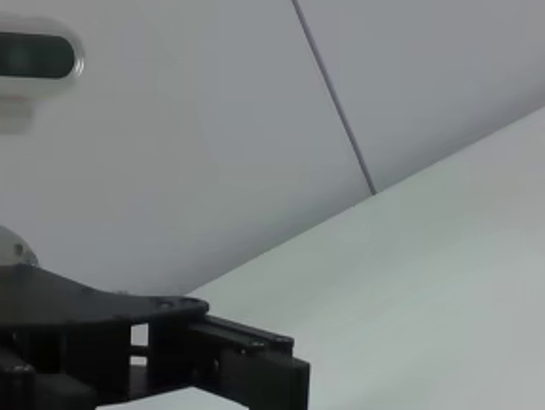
**Question:** Depth to the point at (65, 238), please. Give it in cm. Number only.
**Answer:** 83.4

**Question:** How far away from the viewer does the point at (223, 297) sit in cm? Number only.
**Answer:** 80.7

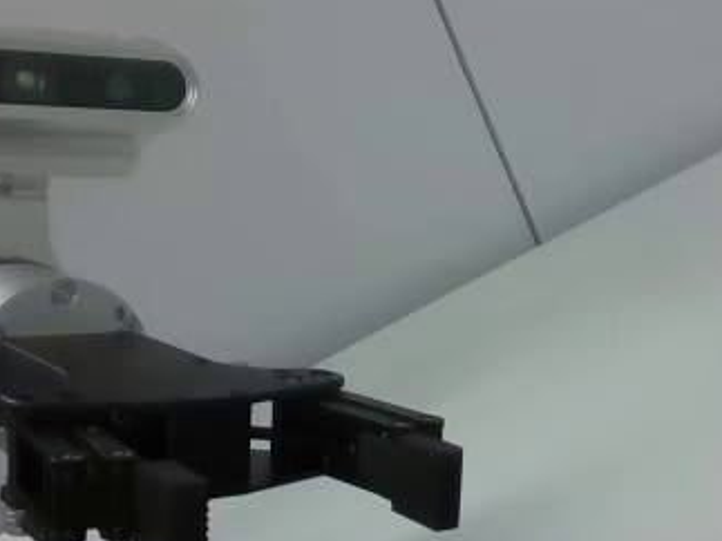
**Question:** Depth to the point at (251, 133), please. Give it in cm. Number only.
**Answer:** 82.6

**Question:** How far away from the viewer does the point at (479, 260) sit in cm? Number only.
**Answer:** 88.0

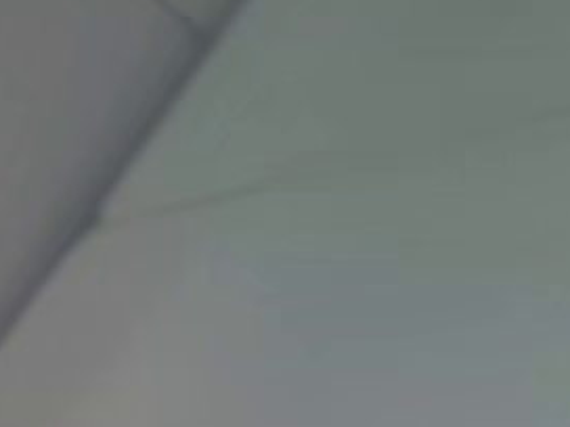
**Question:** Depth to the point at (336, 411), please. Give it in cm. Number only.
**Answer:** 52.2

**Question:** How far away from the viewer does the point at (286, 425) sit in cm? Number only.
**Answer:** 54.5

